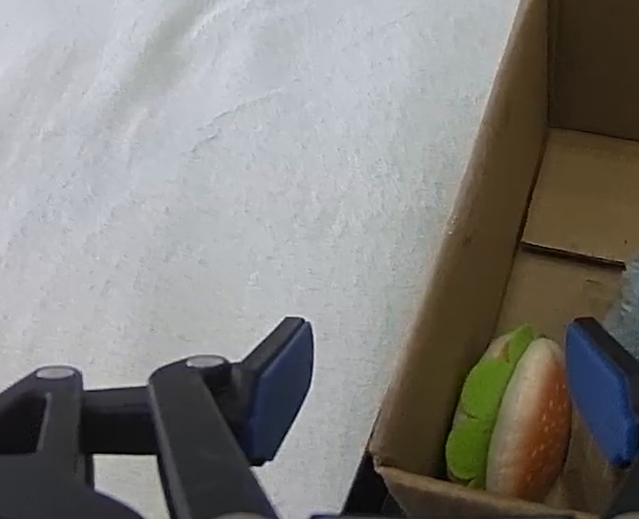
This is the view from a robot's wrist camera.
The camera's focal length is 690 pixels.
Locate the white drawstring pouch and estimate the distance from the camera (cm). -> white drawstring pouch not visible
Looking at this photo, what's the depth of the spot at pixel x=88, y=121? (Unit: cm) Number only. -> 42.3
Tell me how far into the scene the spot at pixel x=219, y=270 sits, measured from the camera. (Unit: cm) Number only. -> 32.5
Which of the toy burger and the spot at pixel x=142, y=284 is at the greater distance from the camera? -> spot at pixel x=142, y=284
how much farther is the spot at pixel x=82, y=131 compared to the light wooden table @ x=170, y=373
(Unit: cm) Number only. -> not found
